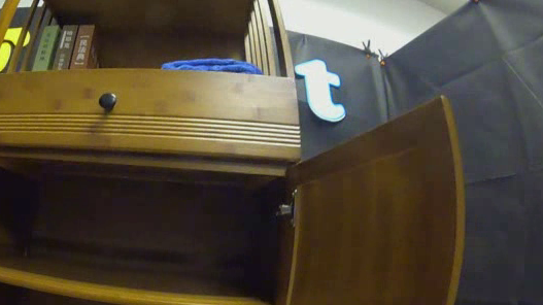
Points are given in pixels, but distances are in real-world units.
Distance (the spot at pixel column 269, row 290, the spot at pixel column 263, row 101) - 32.2 centimeters.
the spot at pixel column 258, row 292 → the spot at pixel column 387, row 187 length - 36.3 centimeters.
camera-to-spot at pixel column 258, row 292 distance - 53.5 centimeters.
